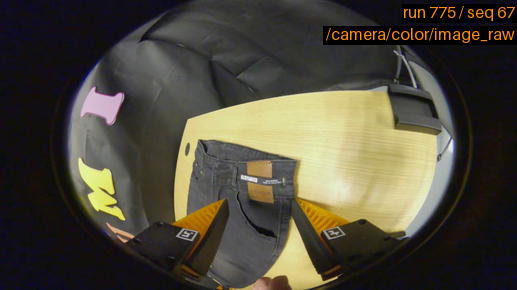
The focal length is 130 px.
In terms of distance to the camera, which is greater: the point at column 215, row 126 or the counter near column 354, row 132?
The point at column 215, row 126.
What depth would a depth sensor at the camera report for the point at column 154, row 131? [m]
0.447 m.
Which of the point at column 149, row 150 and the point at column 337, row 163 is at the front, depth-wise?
The point at column 337, row 163.
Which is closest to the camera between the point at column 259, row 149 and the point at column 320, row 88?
The point at column 259, row 149.
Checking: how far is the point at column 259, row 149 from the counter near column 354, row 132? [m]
0.144 m.
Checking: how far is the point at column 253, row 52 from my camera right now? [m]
0.504 m.
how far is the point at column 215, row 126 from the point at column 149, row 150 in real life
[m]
0.418 m.
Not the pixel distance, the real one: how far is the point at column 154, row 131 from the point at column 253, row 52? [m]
0.678 m.
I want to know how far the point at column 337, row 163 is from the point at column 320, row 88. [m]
0.894 m.
